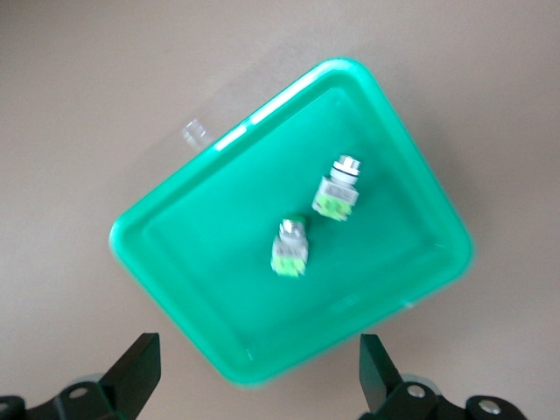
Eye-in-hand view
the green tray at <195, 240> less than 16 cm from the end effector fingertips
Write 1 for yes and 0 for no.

0

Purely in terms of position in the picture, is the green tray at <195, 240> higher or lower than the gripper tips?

higher

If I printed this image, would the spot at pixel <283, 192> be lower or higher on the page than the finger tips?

higher

